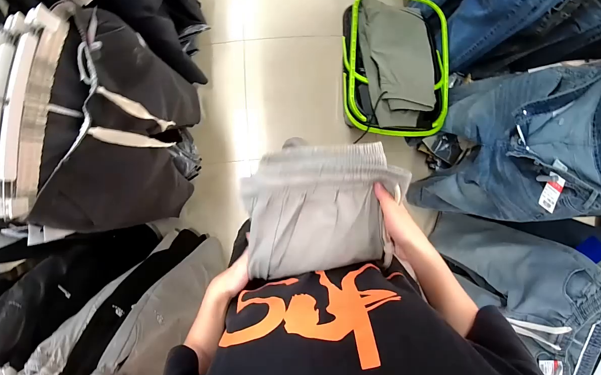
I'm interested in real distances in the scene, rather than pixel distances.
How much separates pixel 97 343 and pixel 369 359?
528 mm

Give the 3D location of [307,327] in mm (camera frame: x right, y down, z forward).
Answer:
(6, 133, 273)

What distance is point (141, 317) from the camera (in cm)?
54.0

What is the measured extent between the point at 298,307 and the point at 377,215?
0.572ft

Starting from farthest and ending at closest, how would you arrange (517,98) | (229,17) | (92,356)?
1. (229,17)
2. (517,98)
3. (92,356)

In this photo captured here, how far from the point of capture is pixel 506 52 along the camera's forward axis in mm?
827

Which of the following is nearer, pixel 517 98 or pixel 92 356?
pixel 92 356

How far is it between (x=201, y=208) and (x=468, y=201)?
1.122m

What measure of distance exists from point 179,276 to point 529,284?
992mm

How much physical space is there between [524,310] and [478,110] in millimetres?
618

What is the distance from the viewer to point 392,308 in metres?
0.280

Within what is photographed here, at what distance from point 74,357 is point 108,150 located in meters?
0.391

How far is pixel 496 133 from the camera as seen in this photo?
0.757 m

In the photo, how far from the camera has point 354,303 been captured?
31.0cm

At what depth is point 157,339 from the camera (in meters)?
0.530

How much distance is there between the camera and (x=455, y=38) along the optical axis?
0.909 meters

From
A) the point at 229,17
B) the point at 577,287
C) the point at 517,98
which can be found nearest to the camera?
the point at 577,287

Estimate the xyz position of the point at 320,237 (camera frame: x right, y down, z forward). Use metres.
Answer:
(0.026, 0.064, 0.397)

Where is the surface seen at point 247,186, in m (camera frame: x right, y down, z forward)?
(-0.062, -0.001, 0.356)

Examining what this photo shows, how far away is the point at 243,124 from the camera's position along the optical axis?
1.399 meters

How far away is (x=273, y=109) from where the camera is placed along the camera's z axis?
141.3 centimetres
